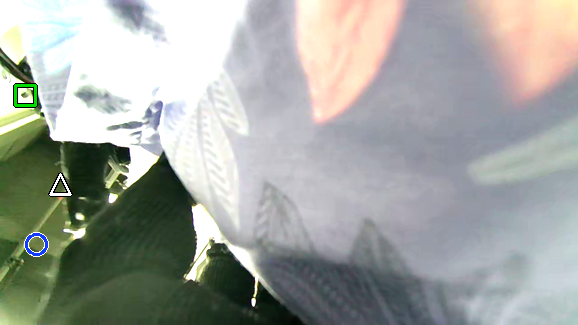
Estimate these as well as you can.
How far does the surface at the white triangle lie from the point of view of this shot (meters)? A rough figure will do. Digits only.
3.4
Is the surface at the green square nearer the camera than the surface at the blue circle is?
Yes
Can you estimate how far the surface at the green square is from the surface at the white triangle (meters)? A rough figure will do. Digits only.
4.4
